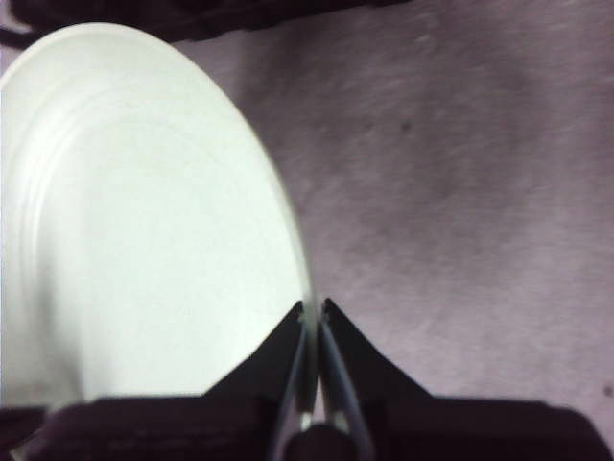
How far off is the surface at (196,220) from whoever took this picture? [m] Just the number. 0.171
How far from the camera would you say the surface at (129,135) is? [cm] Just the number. 18.0
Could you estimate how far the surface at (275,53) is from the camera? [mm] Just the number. 299
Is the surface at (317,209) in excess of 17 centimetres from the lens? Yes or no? yes
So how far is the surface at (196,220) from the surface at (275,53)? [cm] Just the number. 17.5
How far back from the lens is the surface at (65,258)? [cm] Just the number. 20.6
